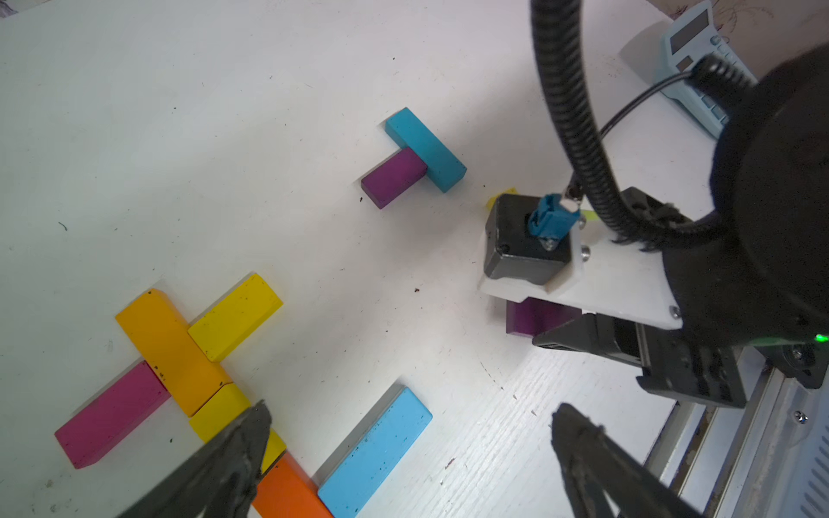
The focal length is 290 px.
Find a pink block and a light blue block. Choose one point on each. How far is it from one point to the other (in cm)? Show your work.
Pink block: at (136, 394), depth ~ 19.8 cm
Light blue block: at (407, 130), depth ~ 29.0 cm
Offset in the image plane ~ 27.6 cm
Depth offset = 29.0 - 19.8 = 9.2 cm
Straight-line distance = sqrt(offset in the image plane**2 + depth offset**2) = sqrt(27.6**2 + 9.2**2) = 29.1 cm
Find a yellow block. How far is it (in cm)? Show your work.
Location: (251, 303)
Edges: (220, 301), (249, 334)
Apparent size = sqrt((249 - 220)**2 + (334 - 301)**2) = 44 px
Real size ~ 3.3 cm
Distance = focal length * real size / apparent size = 290 * 3.3 / 44 = 21.8 cm
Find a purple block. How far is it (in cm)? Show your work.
Location: (401, 171)
Edges: (368, 196), (418, 157)
Apparent size = sqrt((418 - 368)**2 + (196 - 157)**2) = 63 px
Real size ~ 6.1 cm
Distance = focal length * real size / apparent size = 290 * 6.1 / 63 = 28.1 cm
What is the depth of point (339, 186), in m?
0.279
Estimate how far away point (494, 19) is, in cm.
37.9
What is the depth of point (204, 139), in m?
0.278
